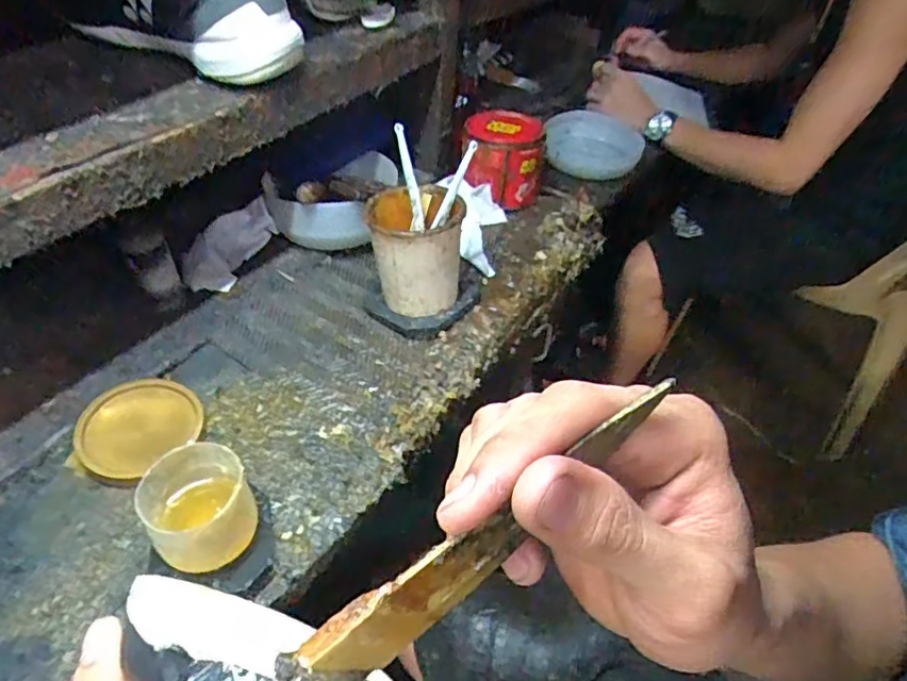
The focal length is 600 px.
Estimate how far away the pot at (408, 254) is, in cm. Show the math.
Endpoints: (423, 186), (423, 317)
Real size: about 12.9 cm
Apparent size = 317 - 186 = 131 px
Depth = focal length * real size / apparent size = 600 * 12.9 / 131 = 59.1 cm
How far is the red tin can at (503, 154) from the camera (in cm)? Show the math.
Endpoints: (504, 110), (505, 210)
Real size: about 13.0 cm
Apparent size = sqrt((505 - 504)^2 + (210 - 110)^2) = 100 px
Depth = focal length * real size / apparent size = 600 * 13.0 / 100 = 78.0 cm
